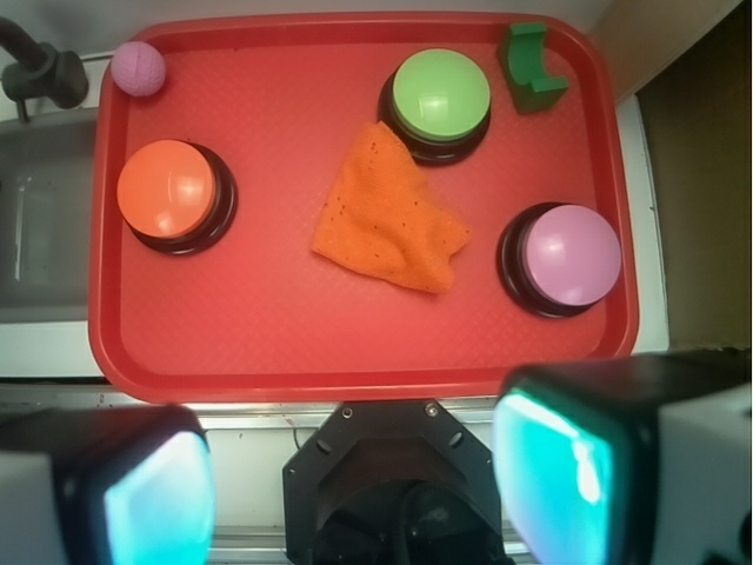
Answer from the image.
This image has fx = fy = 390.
The distance between the lens and the green button near (441, 97) is 26.9 centimetres.
The real width of the pink ball near (137, 66) is roughly 4.0 centimetres.
The red tray near (354, 354) sits 28.5 centimetres from the camera.
distance from the orange button near (168, 190) to the pink button near (573, 252) is roughly 27.5 centimetres
